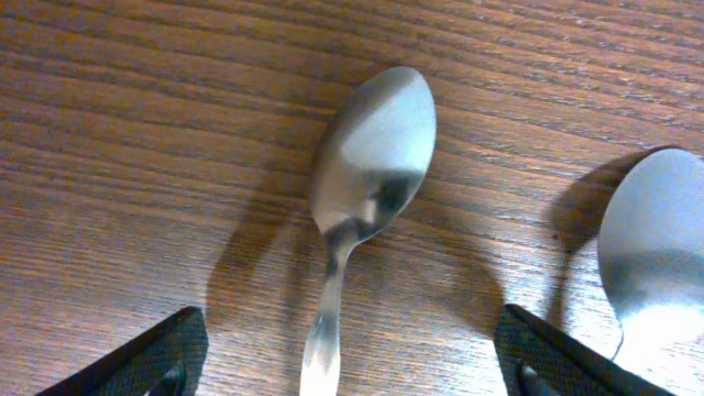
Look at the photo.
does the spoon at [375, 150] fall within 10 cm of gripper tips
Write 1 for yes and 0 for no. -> 1
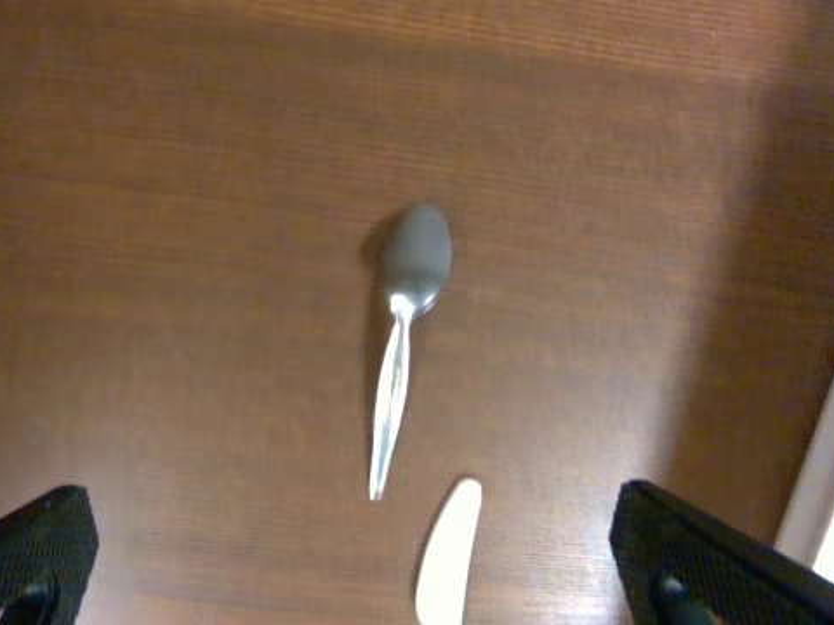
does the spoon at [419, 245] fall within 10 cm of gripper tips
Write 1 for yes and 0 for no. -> 0
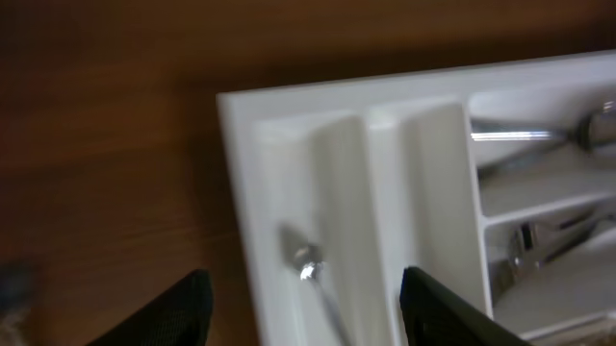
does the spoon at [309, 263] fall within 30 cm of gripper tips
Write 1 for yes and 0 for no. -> 1
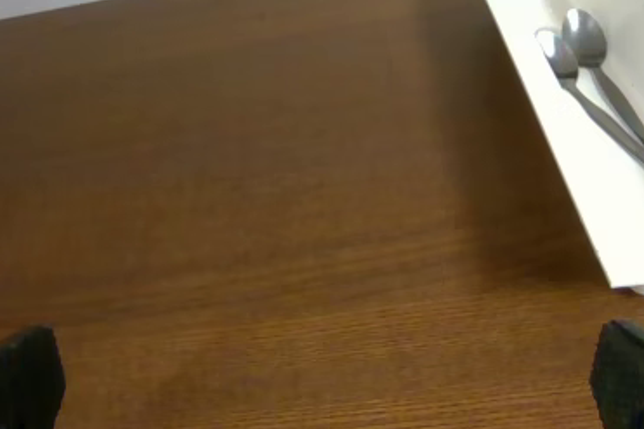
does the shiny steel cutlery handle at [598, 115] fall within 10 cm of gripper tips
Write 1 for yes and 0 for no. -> 0
